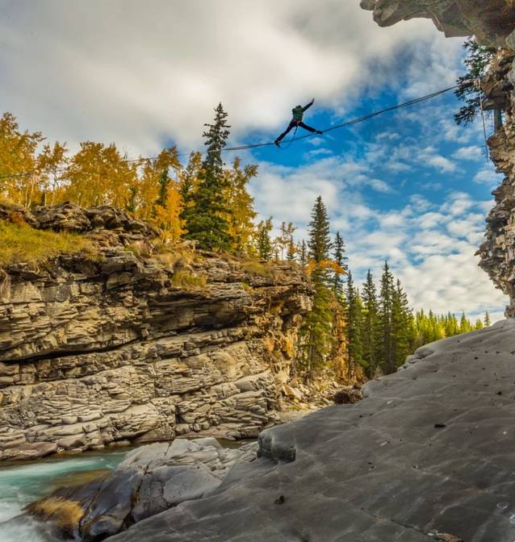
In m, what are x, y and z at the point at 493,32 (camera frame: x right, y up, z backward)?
(5.33, 5.38, -7.92)

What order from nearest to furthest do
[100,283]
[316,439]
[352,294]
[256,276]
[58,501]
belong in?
[316,439]
[58,501]
[100,283]
[256,276]
[352,294]

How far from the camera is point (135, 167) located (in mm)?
36091

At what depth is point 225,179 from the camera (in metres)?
36.1

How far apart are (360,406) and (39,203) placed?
1529 inches

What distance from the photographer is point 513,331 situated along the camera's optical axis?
2.75 metres

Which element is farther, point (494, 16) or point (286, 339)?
point (286, 339)

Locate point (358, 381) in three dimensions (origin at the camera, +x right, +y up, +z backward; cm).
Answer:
(1398, -1530, -4847)

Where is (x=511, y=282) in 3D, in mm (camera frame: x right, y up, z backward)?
(1900, -87, -2629)

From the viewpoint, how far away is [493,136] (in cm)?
766

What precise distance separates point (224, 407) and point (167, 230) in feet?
58.2

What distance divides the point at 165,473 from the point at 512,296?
8460mm

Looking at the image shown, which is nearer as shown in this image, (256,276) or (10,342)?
(10,342)

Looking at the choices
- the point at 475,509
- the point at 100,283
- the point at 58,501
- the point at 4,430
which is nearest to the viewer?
the point at 475,509

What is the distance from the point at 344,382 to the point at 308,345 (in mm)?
15204

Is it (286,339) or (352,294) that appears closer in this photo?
(286,339)

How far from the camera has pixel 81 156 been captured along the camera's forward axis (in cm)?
3412

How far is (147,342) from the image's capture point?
72.8 feet

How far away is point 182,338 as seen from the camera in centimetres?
2295

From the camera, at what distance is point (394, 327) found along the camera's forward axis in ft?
150

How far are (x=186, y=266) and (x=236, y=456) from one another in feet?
50.0

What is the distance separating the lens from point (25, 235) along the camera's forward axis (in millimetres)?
20297

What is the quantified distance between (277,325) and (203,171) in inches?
658
